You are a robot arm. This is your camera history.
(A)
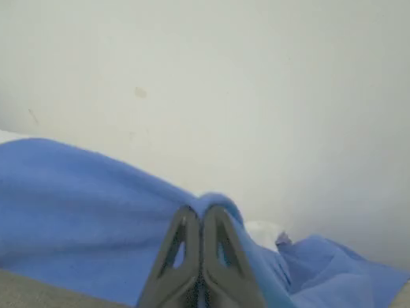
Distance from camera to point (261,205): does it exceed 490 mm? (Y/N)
N.
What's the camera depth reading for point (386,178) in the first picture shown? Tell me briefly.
Around 310 mm.
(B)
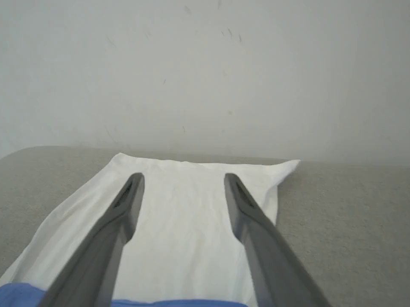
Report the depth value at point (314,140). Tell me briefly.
Depth: 488 mm.
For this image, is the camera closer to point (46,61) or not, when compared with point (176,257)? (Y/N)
N.
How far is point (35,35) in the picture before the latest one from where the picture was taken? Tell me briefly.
Point (35,35) in the picture before the latest one sits about 304 mm away.
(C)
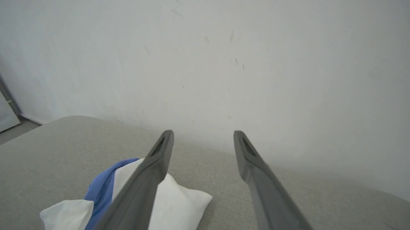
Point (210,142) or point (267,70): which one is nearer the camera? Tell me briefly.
It's point (267,70).
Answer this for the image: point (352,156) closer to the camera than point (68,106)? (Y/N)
Y.
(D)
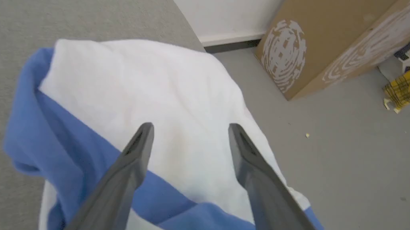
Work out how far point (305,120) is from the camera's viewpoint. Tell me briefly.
653 mm.
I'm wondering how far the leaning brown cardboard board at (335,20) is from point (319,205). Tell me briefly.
approx 465 mm
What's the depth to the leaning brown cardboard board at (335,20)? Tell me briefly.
Roughly 478 mm from the viewpoint.
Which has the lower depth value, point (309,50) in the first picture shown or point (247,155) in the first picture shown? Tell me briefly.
Point (309,50) in the first picture shown, I think.
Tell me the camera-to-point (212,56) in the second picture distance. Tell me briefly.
The camera is 433 mm from point (212,56) in the second picture.
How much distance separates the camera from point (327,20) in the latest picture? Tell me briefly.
Depth: 496 mm.
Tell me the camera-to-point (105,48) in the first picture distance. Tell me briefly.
Roughly 294 mm from the viewpoint.
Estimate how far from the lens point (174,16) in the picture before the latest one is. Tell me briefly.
Somewhere near 385 mm.
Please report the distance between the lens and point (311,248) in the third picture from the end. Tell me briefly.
Roughly 236 mm from the viewpoint.
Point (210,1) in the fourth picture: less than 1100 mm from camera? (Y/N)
Y.
